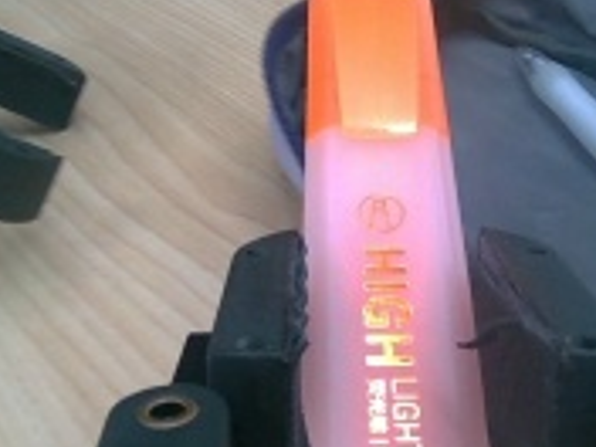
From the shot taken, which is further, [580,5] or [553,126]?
[580,5]

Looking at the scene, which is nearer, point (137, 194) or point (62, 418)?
point (62, 418)

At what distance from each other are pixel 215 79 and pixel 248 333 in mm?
210

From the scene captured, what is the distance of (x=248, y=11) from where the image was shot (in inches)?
11.97

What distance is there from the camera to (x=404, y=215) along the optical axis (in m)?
0.100

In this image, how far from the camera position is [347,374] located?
0.288 feet

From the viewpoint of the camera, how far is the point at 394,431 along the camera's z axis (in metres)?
0.084

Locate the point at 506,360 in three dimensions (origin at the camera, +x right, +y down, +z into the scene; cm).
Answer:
(2.4, 1.6, 8.2)

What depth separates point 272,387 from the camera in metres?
0.073

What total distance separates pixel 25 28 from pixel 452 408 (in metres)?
0.293

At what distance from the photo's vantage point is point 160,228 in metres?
0.227

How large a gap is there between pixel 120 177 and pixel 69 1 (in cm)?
12.9

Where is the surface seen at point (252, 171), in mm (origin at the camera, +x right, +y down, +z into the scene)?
(-14, -17, 238)

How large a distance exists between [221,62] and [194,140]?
0.145ft

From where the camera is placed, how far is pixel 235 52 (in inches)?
11.24

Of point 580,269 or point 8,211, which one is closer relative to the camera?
point 580,269

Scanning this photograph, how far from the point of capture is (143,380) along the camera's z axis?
0.623 ft
